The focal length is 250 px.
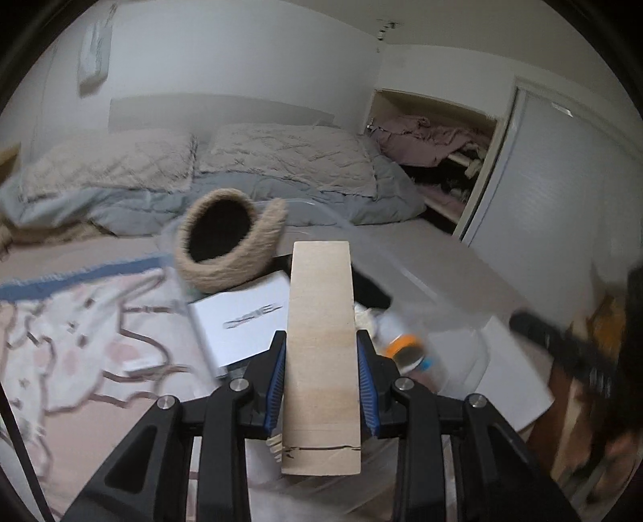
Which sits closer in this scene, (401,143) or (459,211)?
(459,211)

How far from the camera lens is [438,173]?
113.5 cm

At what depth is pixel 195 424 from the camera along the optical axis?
61mm

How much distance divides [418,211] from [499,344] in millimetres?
732

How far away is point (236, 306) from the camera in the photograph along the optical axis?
0.237 metres

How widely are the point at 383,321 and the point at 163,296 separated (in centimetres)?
39.3

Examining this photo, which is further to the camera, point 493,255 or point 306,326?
point 493,255

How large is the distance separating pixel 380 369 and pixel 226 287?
202 millimetres

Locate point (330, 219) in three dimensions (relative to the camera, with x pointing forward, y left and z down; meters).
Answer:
(0.860, -0.039, -0.201)

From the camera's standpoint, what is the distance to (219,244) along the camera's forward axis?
33.5 cm

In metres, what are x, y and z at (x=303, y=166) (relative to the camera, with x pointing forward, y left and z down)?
(0.833, 0.058, -0.396)

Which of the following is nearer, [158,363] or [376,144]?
[158,363]

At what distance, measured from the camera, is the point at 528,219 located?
696mm

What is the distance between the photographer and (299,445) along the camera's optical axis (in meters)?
0.082

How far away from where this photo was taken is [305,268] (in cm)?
12.6

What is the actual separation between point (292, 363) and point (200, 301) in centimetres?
17.5

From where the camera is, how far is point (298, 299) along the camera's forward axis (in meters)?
0.116
